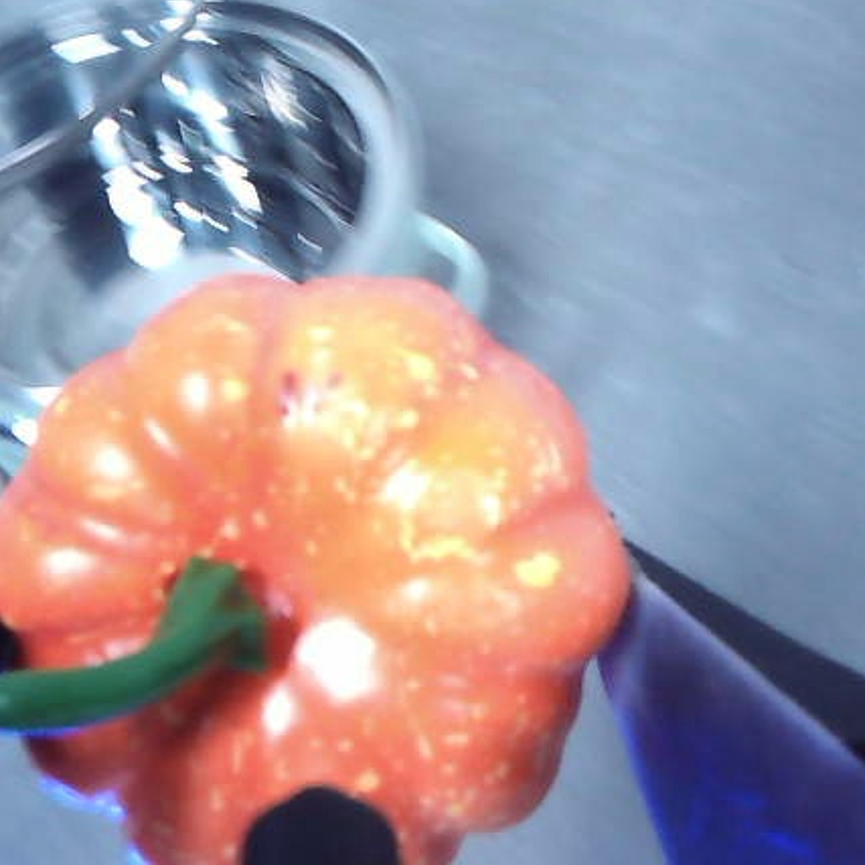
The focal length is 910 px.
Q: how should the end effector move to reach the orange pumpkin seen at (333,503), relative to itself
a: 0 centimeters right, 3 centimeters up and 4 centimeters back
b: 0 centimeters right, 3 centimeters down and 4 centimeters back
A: a
